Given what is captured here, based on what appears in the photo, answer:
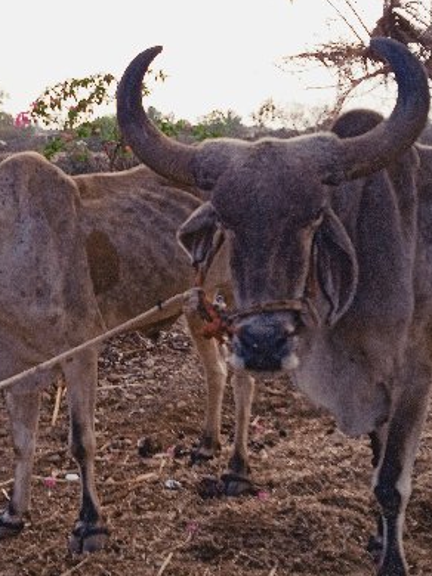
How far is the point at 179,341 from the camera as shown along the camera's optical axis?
7.71 meters

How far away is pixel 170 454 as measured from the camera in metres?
5.52

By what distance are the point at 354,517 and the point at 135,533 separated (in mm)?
1026

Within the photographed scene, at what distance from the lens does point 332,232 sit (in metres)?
3.24

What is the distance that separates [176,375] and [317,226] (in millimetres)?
3855

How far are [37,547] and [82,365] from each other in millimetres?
857

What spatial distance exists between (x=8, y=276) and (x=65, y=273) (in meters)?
0.27

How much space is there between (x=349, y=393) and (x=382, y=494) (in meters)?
0.40

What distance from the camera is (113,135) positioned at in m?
9.17

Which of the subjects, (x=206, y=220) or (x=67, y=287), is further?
(x=67, y=287)

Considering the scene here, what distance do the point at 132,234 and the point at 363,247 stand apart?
156 centimetres

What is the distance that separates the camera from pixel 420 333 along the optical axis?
3.69 metres

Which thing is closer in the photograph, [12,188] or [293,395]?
[12,188]

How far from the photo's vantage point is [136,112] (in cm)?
348

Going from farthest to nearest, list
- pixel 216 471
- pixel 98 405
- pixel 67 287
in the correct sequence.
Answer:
1. pixel 98 405
2. pixel 216 471
3. pixel 67 287

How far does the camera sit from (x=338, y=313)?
135 inches

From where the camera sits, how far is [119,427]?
19.5 feet

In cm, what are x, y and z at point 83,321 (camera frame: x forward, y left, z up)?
(444, 62, -16)

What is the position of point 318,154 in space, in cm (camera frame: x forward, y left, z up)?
(324, -35, 46)

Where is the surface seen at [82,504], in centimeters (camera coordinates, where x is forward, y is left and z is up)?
(438, 62, -100)

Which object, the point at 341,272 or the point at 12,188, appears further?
the point at 12,188

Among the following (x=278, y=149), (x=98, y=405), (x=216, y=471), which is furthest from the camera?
(x=98, y=405)

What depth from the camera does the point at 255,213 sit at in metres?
3.07
